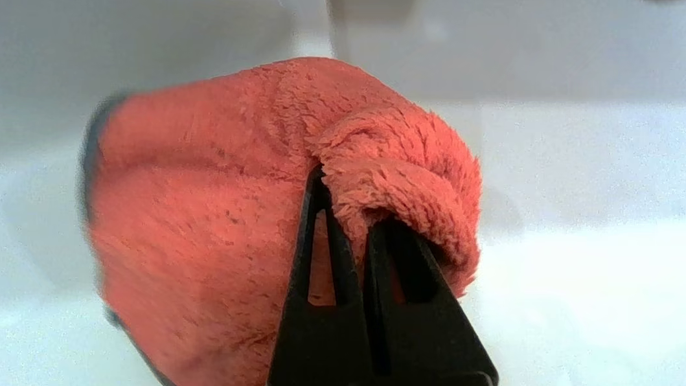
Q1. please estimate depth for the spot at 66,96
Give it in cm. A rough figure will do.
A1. 19

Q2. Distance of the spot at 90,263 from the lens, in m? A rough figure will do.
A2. 0.18

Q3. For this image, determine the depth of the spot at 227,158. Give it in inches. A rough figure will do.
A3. 5

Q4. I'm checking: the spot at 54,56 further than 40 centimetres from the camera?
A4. No

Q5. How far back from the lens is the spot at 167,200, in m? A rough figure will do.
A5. 0.12

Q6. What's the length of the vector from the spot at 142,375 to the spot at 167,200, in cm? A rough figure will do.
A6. 10

